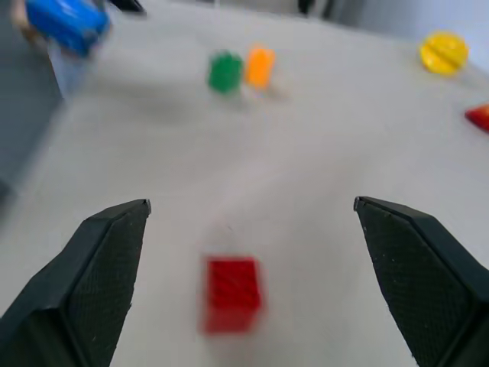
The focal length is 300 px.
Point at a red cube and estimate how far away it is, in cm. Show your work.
Location: (233, 301)
Edges: (233, 257), (233, 332)
Size in the image = 332 - 257 = 75 px
Real size ~ 4.2 cm
Depth = focal length * real size / size in the image = 300 * 4.2 / 75 = 16.8 cm
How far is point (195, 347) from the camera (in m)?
0.165
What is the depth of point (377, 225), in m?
0.090
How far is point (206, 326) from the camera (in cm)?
17.2
